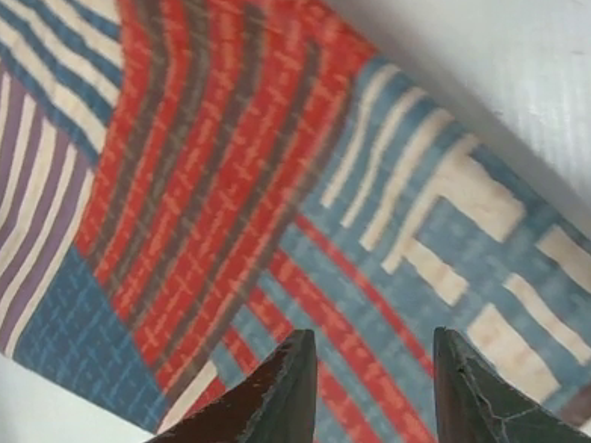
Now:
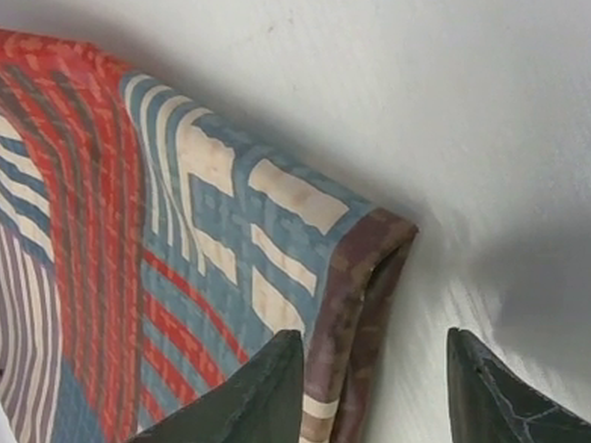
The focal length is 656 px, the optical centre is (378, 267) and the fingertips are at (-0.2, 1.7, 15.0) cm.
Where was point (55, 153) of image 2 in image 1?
[165, 56]
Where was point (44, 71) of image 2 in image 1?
out of view
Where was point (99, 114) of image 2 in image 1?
[278, 58]
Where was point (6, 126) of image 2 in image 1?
[106, 4]
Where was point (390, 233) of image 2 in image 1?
out of view
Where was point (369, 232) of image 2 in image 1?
out of view
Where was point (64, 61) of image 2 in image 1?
[272, 0]
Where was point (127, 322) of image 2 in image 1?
[231, 266]
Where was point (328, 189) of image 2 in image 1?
out of view
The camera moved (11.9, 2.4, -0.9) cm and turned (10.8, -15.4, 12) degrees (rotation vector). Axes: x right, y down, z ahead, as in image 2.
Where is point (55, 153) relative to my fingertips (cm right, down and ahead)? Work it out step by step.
Same point in image 1: (165, 56)
Lens distortion: small
Corrected for the turn = (165, 56) rotated by (-10.8, 15.4, -12) degrees = (329, 220)
Parallax in x = 329 - 55 = 274 px
Pixels from centre = 329 - 378 = -49 px
Depth = (focal length * move right - pixels from centre * move ahead) / parallax = (656 * 11.9 - (-49) * (-0.9)) / 274 = (7806.4 - 44.1) / 274 = 7762.3 / 274 = 28.3 cm
Right of the camera = (x - centre x) * depth / focal length = (55 - 378) * 28.3 / 656 = -13.9 cm
Down from the camera = (y - centre y) * depth / focal length = (153 - 267) * 28.3 / 656 = -4.9 cm
Offset = (right, down, depth) - fingertips = (-13.9, -4.9, 28.3) - (-0.2, 1.7, 15.0) = (-13.7, -6.6, 13.3) cm
Would the fingertips close on that exact spot? no
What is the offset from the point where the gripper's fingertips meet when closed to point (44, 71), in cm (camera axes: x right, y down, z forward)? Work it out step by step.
Same point in image 1: out of view, so can't triangulate
Estimated depth: about 24.0 cm
Right of the camera: about -12.4 cm
Down from the camera: about -7.2 cm
Offset = (right, down, depth) - fingertips = (-12.4, -7.2, 24.0) - (-0.2, 1.7, 15.0) = (-12.2, -8.9, 9.0) cm
Would the fingertips close on that exact spot? no
